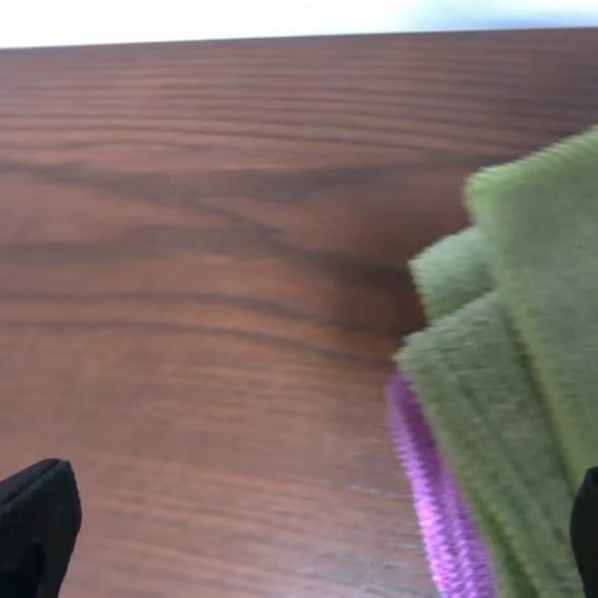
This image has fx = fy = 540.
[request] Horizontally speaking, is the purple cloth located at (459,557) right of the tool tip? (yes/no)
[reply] Yes
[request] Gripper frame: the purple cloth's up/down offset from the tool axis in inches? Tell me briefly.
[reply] Approximately 2.4 in down.
